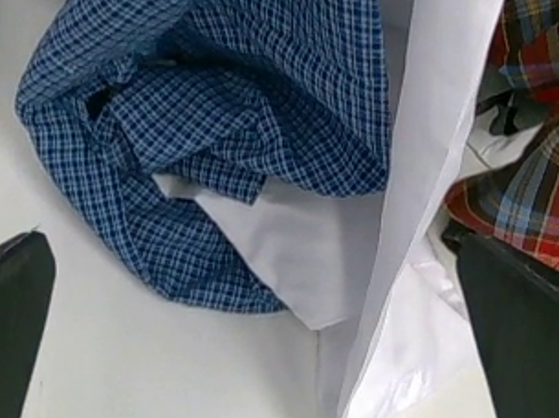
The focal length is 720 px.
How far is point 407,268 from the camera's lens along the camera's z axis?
1.702 ft

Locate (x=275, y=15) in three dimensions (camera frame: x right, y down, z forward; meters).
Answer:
(-0.002, -0.094, 0.342)

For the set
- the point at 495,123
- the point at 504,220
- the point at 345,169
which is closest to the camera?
the point at 345,169

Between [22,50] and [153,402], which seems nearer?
[153,402]

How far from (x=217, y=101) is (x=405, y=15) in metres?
0.152

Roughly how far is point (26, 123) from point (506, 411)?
36.2 centimetres

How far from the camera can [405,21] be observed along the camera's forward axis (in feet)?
0.975

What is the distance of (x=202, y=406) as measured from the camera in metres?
0.453

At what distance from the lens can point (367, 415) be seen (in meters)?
0.455

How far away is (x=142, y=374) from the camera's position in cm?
44.7

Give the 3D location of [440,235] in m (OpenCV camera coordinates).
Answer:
(0.125, 0.020, 0.561)

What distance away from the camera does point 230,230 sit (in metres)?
0.458

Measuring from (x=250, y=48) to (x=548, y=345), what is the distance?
0.313 metres

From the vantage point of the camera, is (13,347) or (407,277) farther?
(407,277)

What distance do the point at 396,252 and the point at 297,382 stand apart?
18.2 centimetres

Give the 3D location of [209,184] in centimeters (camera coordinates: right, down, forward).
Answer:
(-4.4, -1.6, 44.6)

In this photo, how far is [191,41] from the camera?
0.423 metres

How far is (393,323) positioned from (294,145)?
150mm

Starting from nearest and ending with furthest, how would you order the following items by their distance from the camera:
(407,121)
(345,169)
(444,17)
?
(444,17) < (407,121) < (345,169)

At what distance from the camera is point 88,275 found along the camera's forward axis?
1.494 ft

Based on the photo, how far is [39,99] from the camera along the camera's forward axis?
0.414m

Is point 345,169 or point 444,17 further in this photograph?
point 345,169

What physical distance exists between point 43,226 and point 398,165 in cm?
25.0
